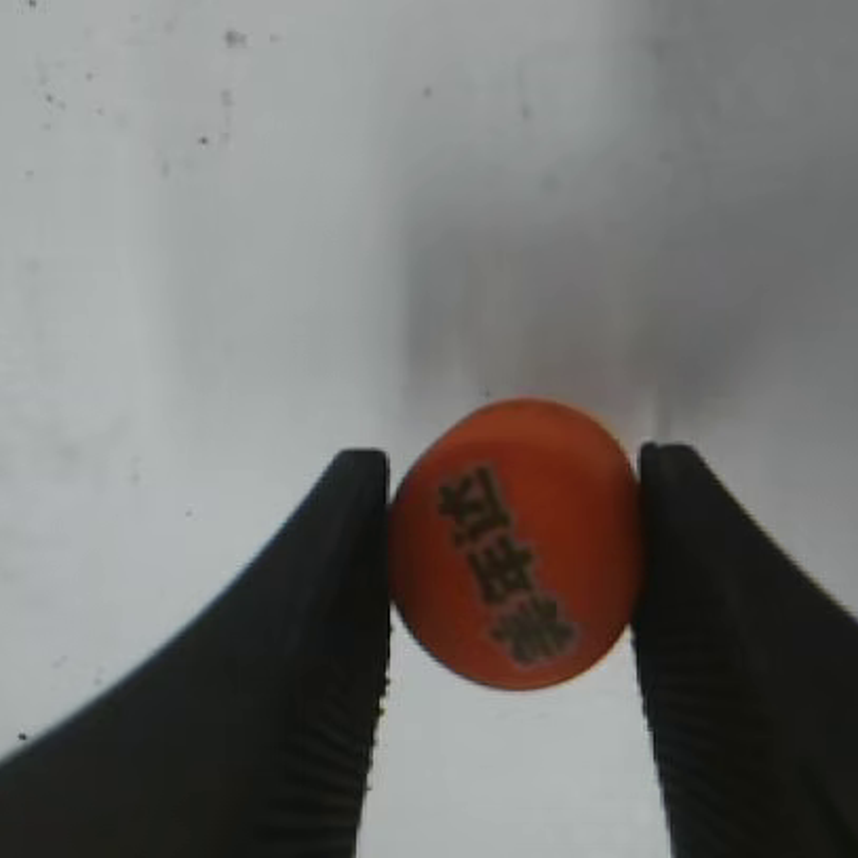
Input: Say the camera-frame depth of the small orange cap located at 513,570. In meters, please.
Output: 0.106
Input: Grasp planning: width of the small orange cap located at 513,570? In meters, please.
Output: 0.026
